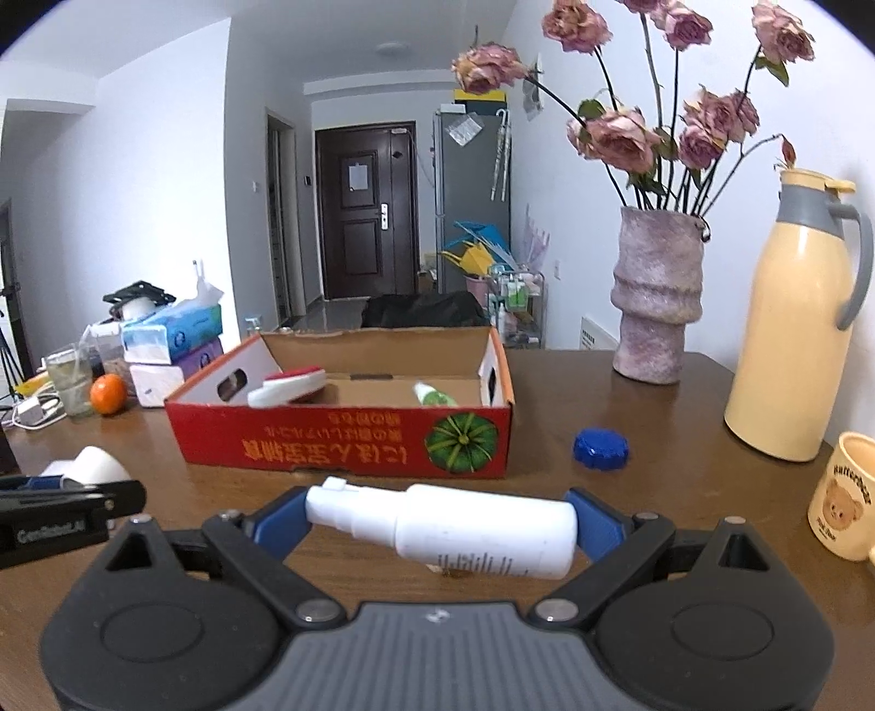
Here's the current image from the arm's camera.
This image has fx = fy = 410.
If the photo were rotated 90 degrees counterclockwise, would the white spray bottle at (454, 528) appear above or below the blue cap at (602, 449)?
below
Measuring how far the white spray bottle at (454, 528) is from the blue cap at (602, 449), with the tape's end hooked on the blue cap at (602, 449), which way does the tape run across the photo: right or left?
left
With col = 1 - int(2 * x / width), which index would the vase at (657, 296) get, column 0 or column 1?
column 0
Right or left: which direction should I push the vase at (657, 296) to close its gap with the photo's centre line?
left
